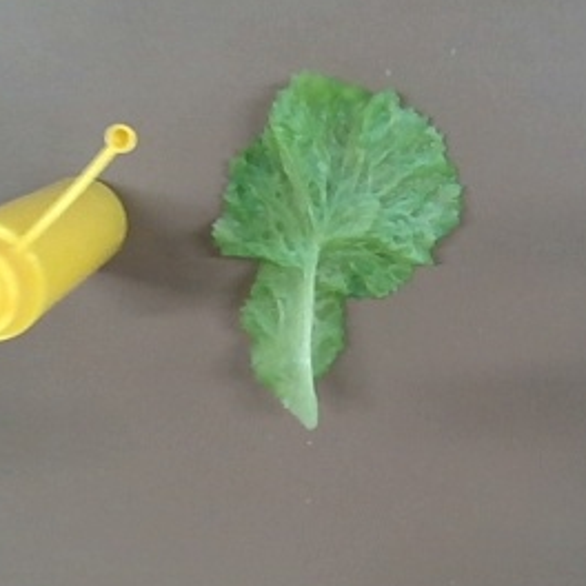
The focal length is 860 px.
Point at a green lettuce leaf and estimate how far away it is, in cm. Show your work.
Pixel: (347, 194)
Edges: (247, 330), (404, 107)
Size in the image = √((404 - 247)² + (330 - 107)²) = 273 px
True size ≈ 13.7 cm
Distance from the camera = focal length · true size / size in the image = 860 · 13.7 / 273 = 43.2 cm
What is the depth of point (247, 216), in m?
0.444
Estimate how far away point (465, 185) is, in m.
0.442
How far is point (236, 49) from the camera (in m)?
0.426
